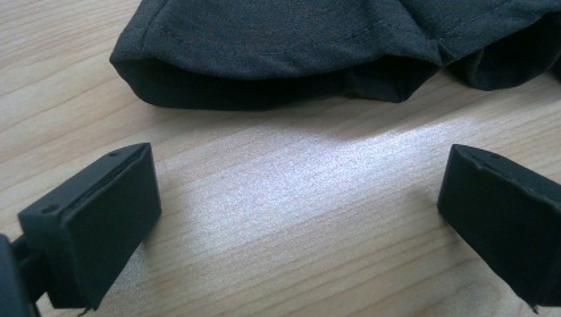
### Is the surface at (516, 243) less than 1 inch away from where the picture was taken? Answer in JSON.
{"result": false}

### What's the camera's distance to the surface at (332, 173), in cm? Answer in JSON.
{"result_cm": 11.4}

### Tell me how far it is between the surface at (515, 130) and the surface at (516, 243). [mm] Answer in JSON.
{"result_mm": 76}

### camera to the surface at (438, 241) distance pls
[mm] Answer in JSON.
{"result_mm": 103}

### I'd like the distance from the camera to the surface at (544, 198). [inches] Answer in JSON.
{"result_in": 2.4}

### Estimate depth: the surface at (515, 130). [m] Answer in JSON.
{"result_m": 0.120}

